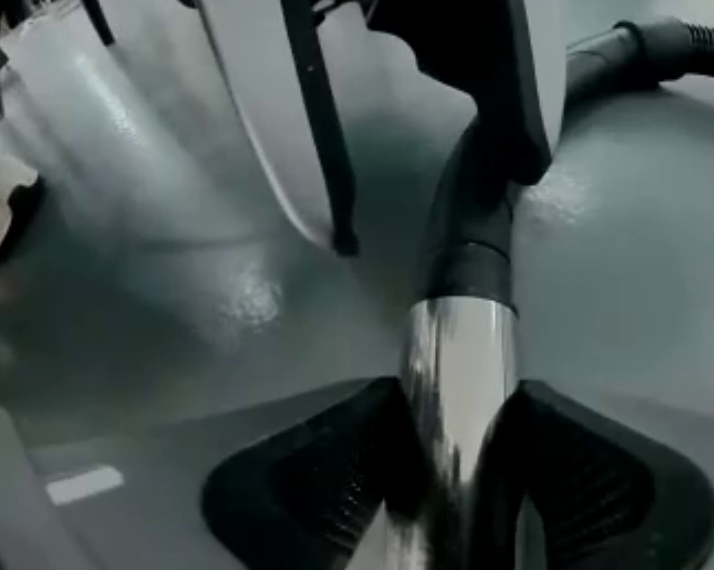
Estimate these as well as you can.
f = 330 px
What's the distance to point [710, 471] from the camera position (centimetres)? 7.2 cm
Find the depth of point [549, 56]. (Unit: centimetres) 8.5 cm
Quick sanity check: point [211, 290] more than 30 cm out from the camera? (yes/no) No
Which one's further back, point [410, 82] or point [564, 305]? Point [410, 82]
